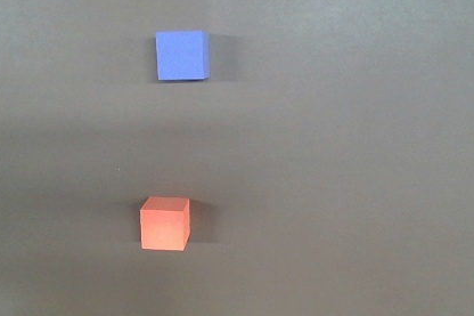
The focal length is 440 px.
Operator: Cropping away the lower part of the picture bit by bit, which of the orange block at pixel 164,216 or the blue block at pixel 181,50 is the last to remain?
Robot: the blue block
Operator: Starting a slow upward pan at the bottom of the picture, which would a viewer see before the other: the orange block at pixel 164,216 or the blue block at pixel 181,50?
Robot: the orange block
